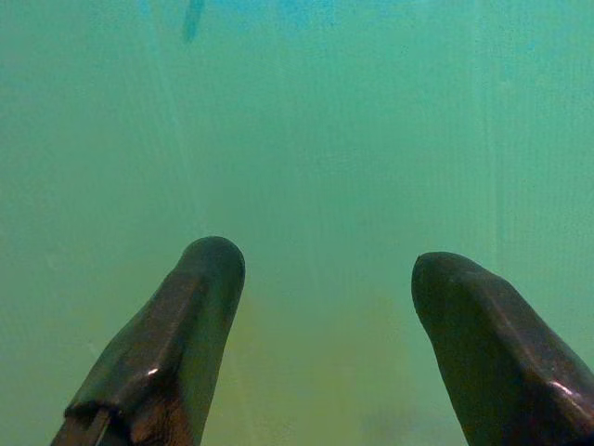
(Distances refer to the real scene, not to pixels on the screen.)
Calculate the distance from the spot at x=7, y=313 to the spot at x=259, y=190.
12.6 centimetres

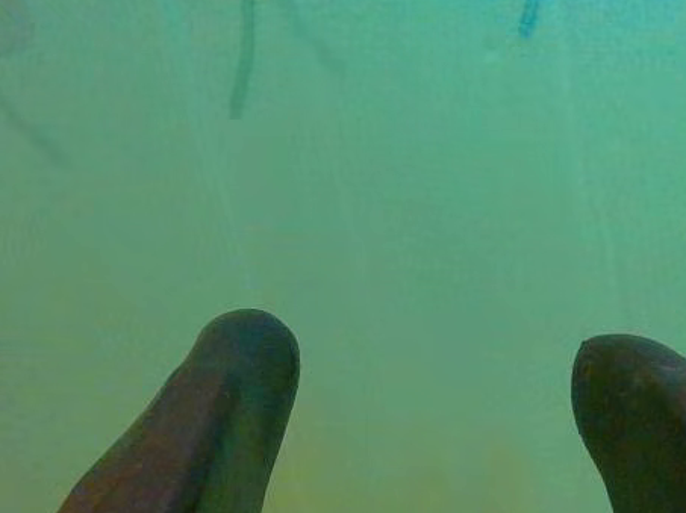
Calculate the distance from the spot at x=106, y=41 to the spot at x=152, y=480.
18.7 centimetres

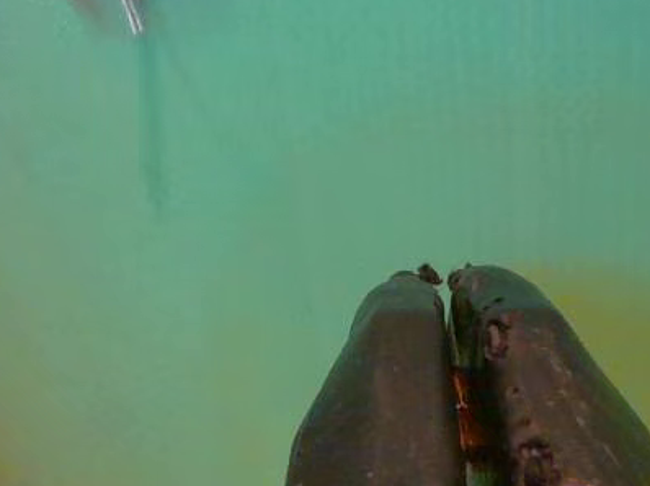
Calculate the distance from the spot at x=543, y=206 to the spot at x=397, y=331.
4.2 centimetres

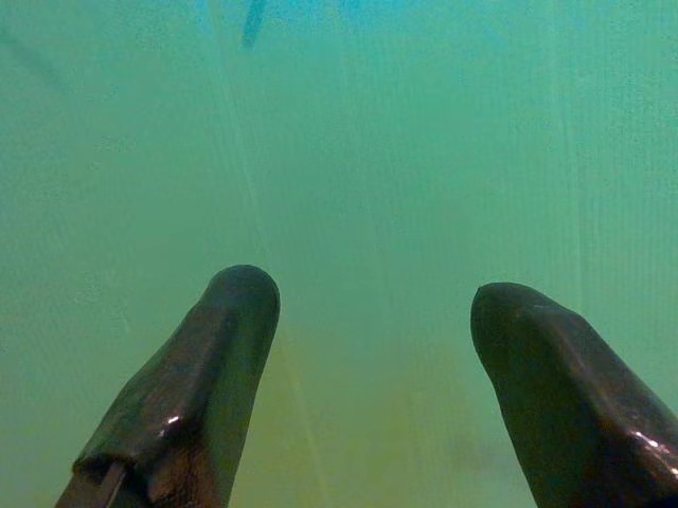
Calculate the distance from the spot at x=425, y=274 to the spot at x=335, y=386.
6.3 centimetres

